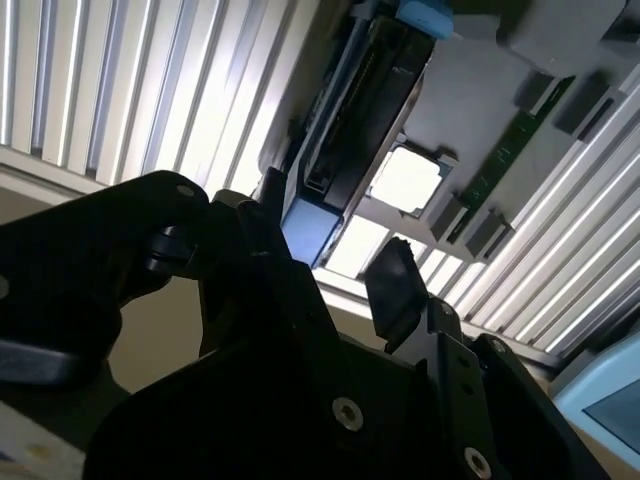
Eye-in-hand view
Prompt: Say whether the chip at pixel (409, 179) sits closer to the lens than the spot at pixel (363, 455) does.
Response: no

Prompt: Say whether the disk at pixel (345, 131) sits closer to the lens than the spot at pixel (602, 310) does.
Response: yes

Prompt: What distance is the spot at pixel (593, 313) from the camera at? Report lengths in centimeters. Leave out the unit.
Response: 37.7

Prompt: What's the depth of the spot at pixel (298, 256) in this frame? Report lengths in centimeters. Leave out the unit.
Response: 15.8

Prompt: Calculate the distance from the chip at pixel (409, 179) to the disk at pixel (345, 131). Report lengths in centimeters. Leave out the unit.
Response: 15.8

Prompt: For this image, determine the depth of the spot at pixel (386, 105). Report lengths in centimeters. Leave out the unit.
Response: 13.0

